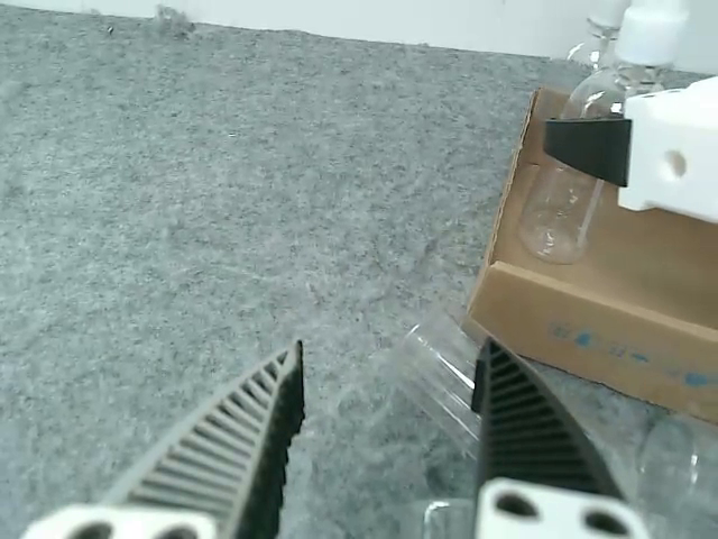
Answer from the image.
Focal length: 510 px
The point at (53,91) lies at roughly 38.1 cm from the camera.
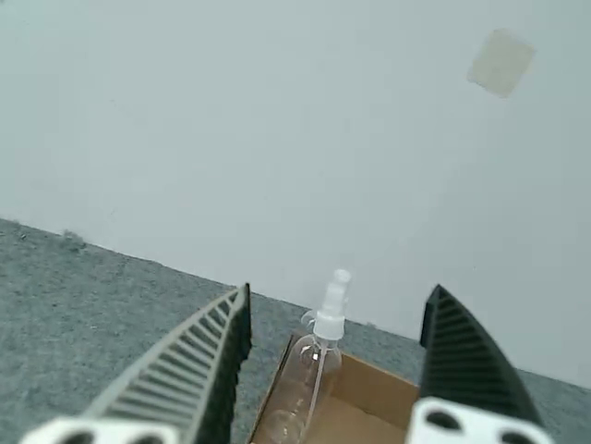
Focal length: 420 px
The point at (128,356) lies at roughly 39.9 cm from the camera.
